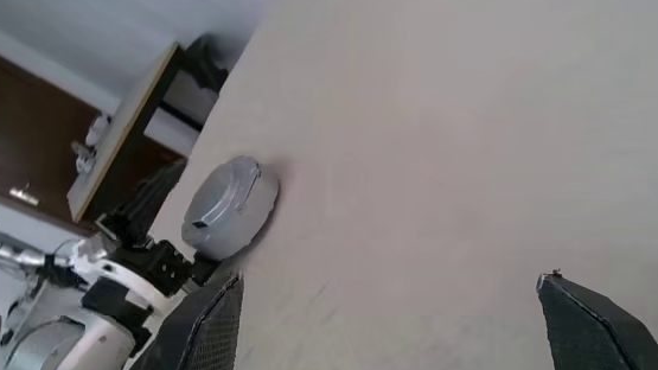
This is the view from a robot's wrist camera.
1. Tell me if the silvery lid seen at column 234, row 205 is wider than 3.6 centimeters. (Y/N)
Y
2. How far off is the silvery lid seen at column 234, row 205 from whoever took this picture in centimetres?
34.4
